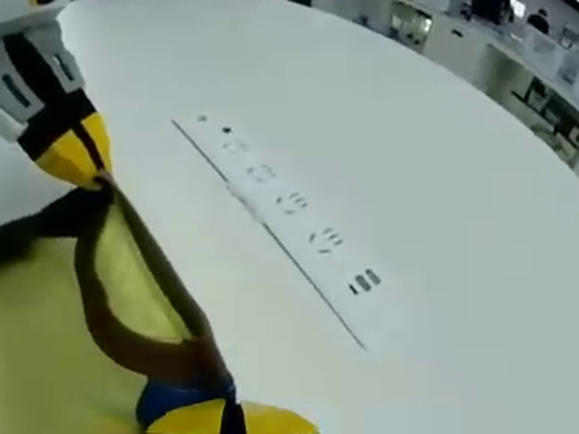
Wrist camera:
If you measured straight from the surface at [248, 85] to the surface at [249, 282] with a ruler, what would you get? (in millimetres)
292 millimetres.
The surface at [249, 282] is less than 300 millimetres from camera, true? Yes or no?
Yes.
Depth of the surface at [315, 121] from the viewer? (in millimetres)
355 millimetres.
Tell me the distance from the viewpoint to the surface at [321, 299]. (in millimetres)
208 millimetres.
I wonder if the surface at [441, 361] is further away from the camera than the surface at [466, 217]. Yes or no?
No.
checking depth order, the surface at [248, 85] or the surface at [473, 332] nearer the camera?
The surface at [473, 332].
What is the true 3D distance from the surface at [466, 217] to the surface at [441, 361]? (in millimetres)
155 millimetres.
